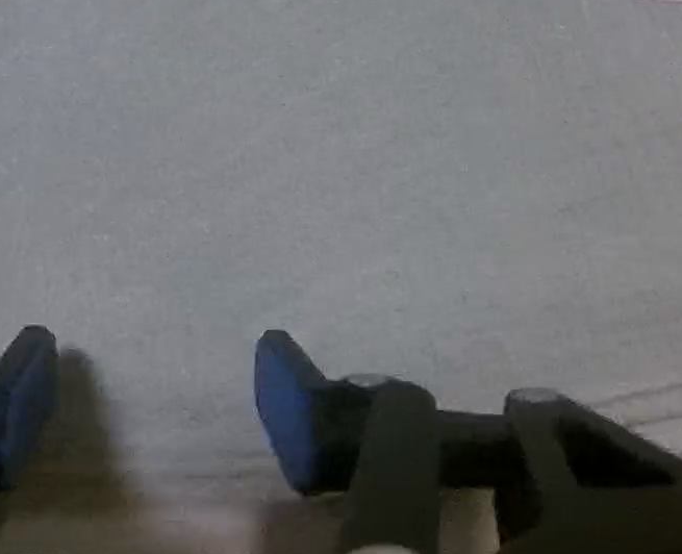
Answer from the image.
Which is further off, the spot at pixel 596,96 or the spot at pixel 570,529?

the spot at pixel 596,96

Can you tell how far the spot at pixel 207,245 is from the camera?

18.3 centimetres

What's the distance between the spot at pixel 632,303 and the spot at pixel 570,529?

13.6 centimetres

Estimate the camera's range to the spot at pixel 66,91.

20.3 centimetres

